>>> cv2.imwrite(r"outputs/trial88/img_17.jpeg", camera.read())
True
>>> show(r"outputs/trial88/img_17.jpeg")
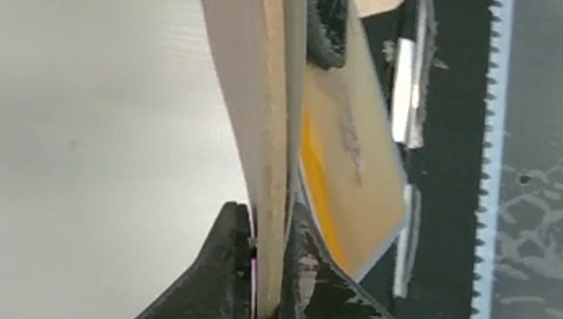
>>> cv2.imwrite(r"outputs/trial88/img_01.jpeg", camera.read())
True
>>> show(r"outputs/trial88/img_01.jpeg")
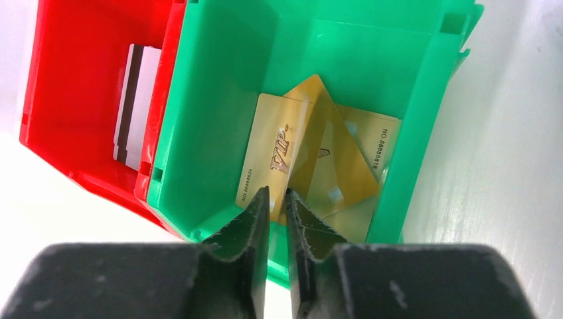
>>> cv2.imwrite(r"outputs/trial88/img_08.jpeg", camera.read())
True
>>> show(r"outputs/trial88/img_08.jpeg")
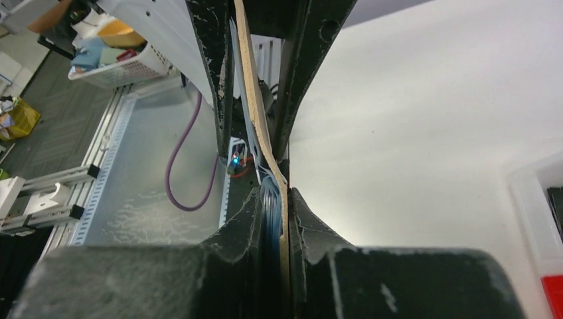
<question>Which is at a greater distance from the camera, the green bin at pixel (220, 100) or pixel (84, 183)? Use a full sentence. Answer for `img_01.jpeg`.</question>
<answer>Out of the green bin at pixel (220, 100) and pixel (84, 183), the one further from the camera is pixel (84, 183).</answer>
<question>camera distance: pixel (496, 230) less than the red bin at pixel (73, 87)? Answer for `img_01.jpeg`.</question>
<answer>yes</answer>
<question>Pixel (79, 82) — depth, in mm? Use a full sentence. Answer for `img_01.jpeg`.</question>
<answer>Relative to the camera, pixel (79, 82) sits at a depth of 206 millimetres.</answer>
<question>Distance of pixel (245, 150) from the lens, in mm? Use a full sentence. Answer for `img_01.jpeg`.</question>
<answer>Pixel (245, 150) has a depth from the camera of 208 millimetres.</answer>
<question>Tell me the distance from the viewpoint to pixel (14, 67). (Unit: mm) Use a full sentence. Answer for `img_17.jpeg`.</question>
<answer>From the lens, pixel (14, 67) is about 412 millimetres away.</answer>
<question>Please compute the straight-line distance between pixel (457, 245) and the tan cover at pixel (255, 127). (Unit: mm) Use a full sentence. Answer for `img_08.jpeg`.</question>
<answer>The distance from pixel (457, 245) to the tan cover at pixel (255, 127) is 361 millimetres.</answer>
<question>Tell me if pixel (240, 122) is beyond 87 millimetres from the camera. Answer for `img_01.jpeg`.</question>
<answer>yes</answer>
